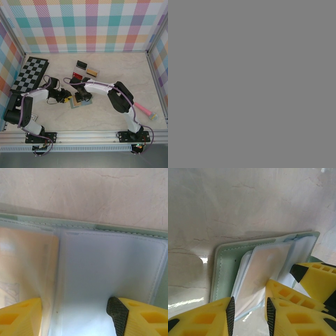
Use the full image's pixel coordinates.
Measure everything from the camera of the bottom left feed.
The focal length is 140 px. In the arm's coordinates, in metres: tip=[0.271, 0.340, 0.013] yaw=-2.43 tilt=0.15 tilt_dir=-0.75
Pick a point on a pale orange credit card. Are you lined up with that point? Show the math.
Pale orange credit card: pixel (4, 269)
Going straight down, the gripper lands at: (78, 304)
Error right in the picture ≈ -0.047 m
Error up in the picture ≈ 0.026 m
Picture right, in the arm's axes = (cos(yaw), sin(yaw)) = (cos(-2.43), sin(-2.43)) = (-0.757, -0.653)
Picture up, in the arm's axes = (-sin(yaw), cos(yaw)) = (0.653, -0.757)
Move = error right × picture right + error up × picture up = -0.047 × (-0.757, -0.653) + 0.026 × (0.653, -0.757) = (0.053, 0.011) m
Target = tip + move = (0.271, 0.340) + (0.053, 0.011) = (0.324, 0.351) m
Distance to move = √(0.053² + 0.011²) = 0.054 m
Lined up (within 0.02 m)? 0.054 ≥ 0.02, so no
